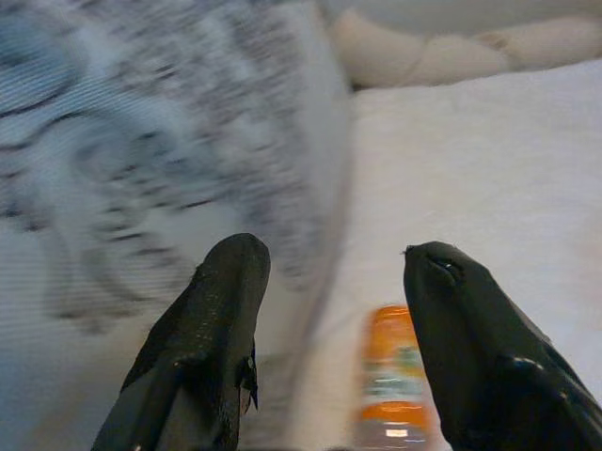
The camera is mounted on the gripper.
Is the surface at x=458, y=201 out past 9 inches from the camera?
Yep.
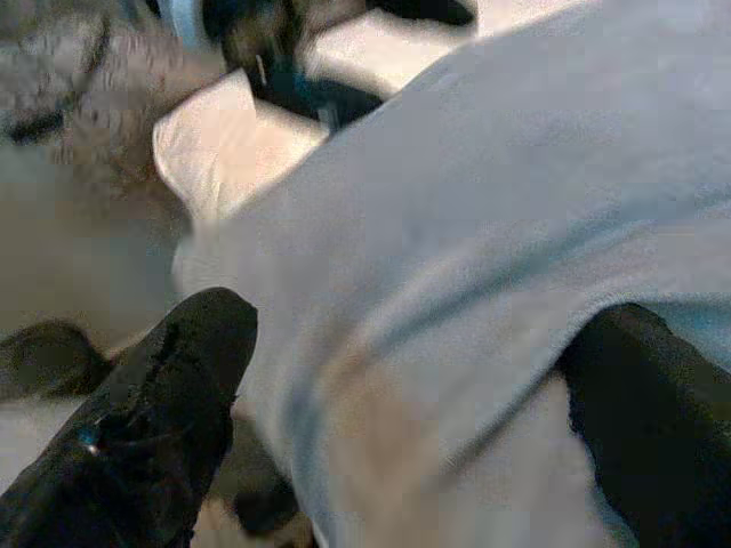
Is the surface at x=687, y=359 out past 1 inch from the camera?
Yep.
